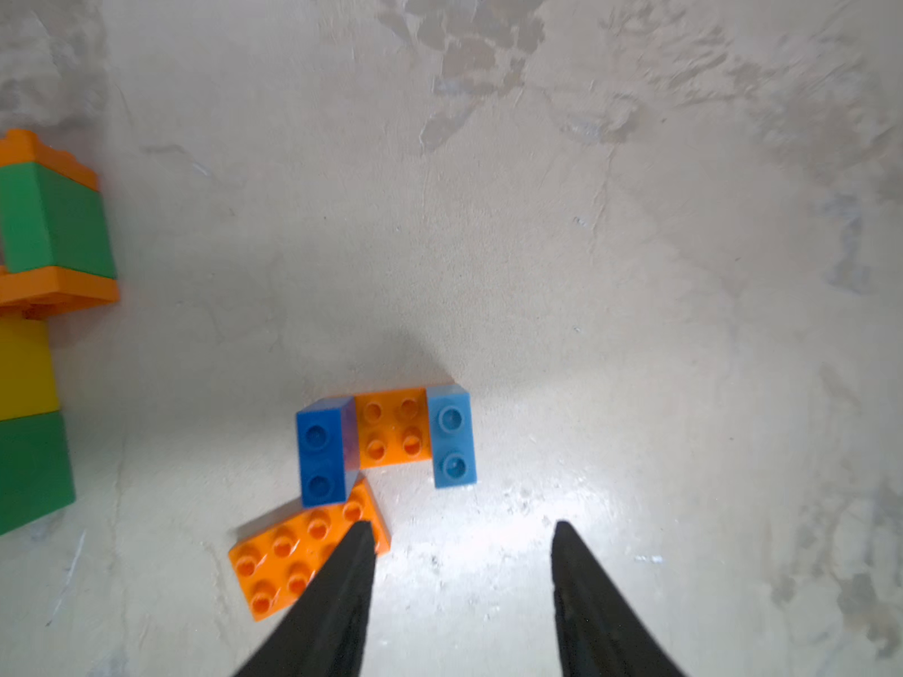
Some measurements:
If you traced a finger across the picture starting from its right side, would it hit the green block located at (51, 217) after the studded orange brick located at (276, 560)?
Yes
If the green block located at (51, 217) and the studded orange brick located at (276, 560) were packed in a box in reverse order from how the photo shows them, which side would the green block located at (51, 217) be on, left or right?
Right
Trimming the image upward from its lower edge, which of the studded orange brick located at (276, 560) or the green block located at (51, 217) is the first to be trimmed off?
The studded orange brick
